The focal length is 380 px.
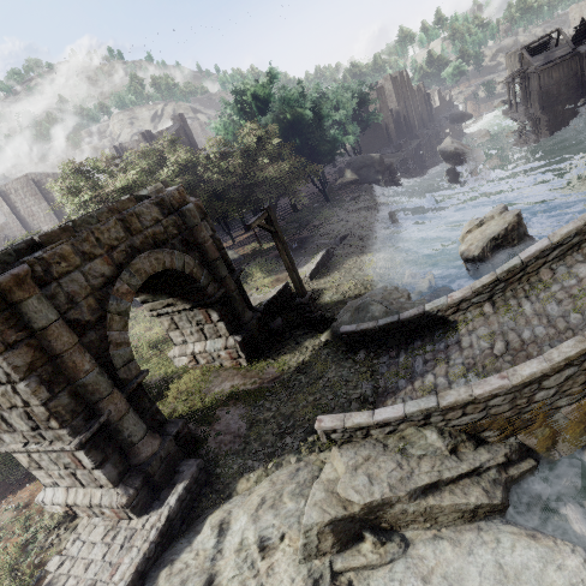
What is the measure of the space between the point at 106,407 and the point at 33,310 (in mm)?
2507

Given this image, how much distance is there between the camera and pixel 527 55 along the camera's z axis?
53.3 meters

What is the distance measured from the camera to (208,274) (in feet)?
41.3

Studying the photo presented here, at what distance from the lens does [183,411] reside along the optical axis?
38.9 ft

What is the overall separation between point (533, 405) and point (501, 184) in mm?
29073

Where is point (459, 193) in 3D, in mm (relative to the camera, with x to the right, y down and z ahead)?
(14084, -8372, 31552)

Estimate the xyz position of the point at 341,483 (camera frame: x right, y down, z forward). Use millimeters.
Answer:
(943, 3618, 7268)

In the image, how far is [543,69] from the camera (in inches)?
2012

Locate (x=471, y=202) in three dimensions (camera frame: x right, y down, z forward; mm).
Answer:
(13515, -6861, 28192)

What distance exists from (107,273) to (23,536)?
254 inches

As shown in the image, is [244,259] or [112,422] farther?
[244,259]

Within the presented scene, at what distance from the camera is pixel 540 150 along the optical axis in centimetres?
3542

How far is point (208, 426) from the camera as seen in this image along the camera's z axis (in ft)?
36.3

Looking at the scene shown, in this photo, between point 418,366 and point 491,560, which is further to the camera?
point 418,366

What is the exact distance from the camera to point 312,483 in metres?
8.25

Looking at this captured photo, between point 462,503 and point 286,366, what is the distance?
716 cm

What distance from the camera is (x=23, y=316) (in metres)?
7.68

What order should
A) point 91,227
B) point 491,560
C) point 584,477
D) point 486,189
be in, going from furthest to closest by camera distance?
point 486,189 → point 91,227 → point 584,477 → point 491,560

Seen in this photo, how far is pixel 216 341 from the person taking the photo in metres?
13.5

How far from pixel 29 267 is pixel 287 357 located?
25.9 feet

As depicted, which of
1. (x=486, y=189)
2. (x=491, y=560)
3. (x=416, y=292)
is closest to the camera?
(x=491, y=560)

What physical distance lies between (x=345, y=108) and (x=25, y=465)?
51829 mm
